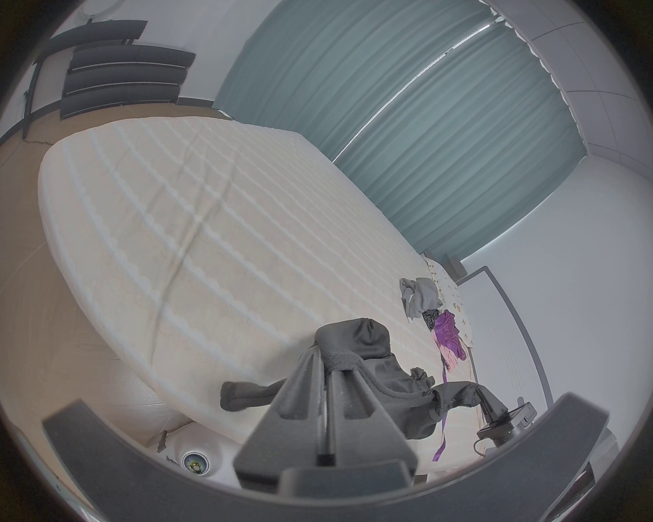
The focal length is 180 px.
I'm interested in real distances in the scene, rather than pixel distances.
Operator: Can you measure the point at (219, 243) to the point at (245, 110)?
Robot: 203.6 cm.
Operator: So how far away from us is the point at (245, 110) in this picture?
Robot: 141.6 cm.
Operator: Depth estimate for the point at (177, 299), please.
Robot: 19.9 cm.
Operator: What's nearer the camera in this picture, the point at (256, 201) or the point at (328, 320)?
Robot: The point at (328, 320).
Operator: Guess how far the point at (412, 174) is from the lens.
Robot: 140.5 cm.
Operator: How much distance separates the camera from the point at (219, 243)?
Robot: 29.3 cm.
